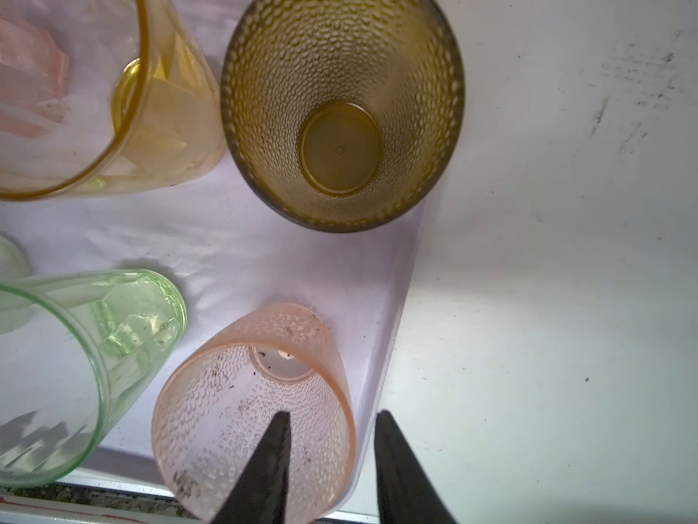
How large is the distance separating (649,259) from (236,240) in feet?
0.801

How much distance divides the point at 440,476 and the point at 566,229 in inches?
6.63

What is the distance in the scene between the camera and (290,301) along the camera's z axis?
0.176m

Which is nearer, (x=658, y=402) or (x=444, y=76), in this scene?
(x=444, y=76)

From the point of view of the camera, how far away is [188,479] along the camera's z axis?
11.1 centimetres

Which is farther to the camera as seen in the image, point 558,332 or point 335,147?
point 558,332

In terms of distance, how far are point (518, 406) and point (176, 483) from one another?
0.195 m

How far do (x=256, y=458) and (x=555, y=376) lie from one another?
0.197m

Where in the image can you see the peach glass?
[251,408]

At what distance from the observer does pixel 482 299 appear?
0.604 ft

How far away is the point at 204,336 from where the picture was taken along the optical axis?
17.8 centimetres

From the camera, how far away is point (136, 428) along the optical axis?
18.7 centimetres

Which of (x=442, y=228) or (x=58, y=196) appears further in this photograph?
(x=442, y=228)

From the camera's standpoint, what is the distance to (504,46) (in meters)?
0.162

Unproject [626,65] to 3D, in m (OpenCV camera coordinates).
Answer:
(0.150, -0.100, 0.166)

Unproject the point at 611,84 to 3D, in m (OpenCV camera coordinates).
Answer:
(0.143, -0.091, 0.167)

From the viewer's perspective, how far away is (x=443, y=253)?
0.585 feet

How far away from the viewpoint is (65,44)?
0.480ft
